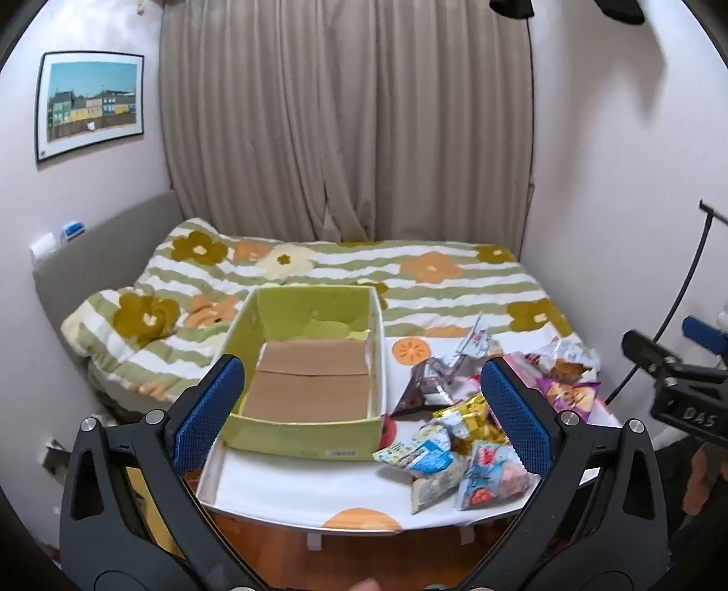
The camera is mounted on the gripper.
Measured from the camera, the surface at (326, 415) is forty-one centimetres away.
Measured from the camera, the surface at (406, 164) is one hundred thirty centimetres away.
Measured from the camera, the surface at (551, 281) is one hundred thirteen centimetres away.
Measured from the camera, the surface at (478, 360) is forty-five centimetres away.
